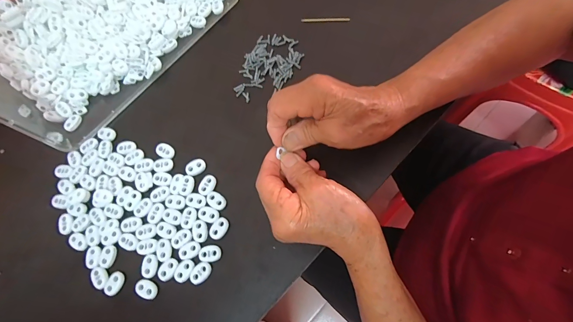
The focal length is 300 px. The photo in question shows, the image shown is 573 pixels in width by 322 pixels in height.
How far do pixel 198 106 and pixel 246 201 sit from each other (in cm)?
12.8

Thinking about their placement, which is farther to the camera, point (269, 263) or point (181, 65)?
point (181, 65)

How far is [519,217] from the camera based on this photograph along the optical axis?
271 millimetres

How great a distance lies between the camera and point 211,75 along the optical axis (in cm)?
36.4

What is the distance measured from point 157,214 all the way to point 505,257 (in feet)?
1.10

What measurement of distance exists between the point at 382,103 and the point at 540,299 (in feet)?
0.61

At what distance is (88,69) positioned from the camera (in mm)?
367

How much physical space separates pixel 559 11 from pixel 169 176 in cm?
39.0

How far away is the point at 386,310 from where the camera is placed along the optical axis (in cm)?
24.1

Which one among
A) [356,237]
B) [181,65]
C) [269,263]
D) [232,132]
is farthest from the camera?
[181,65]

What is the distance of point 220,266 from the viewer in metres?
0.29

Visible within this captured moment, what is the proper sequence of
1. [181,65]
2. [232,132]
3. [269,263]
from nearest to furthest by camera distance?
[269,263] → [232,132] → [181,65]

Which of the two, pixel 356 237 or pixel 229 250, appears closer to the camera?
pixel 356 237

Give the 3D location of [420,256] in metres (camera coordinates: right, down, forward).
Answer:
(0.181, 0.130, 0.404)

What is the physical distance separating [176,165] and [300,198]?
16.8 centimetres

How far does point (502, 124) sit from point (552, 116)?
0.38 m

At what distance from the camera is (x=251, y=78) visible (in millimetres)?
358

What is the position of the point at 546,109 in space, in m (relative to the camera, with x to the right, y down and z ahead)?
(0.579, -0.114, 0.665)

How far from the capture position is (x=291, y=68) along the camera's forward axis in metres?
0.35

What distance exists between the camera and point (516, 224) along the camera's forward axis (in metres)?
0.27

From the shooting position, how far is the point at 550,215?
24.5 cm

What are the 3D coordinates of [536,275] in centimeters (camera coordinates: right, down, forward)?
(19.7, 9.0, 23.5)

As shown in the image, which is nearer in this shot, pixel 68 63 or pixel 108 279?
pixel 108 279
